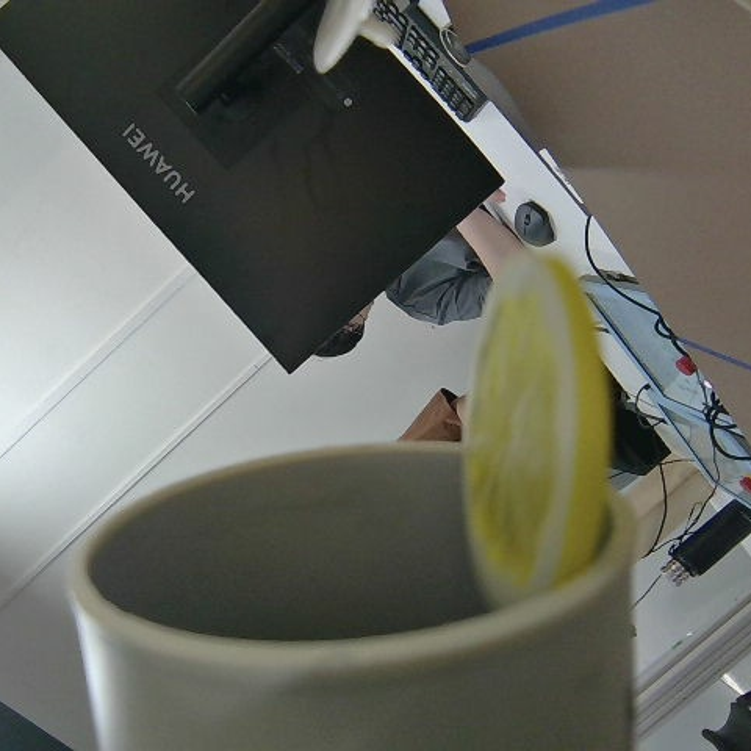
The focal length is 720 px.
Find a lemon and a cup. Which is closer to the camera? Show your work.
Lemon: pixel (538, 415), depth ≈ 12.7 cm
Cup: pixel (288, 603), depth ≈ 14.8 cm
Depths: 12.7 < 14.8
Closer: lemon
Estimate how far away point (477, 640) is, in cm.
7.6
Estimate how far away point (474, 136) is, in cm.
119.6
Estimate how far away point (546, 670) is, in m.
0.080
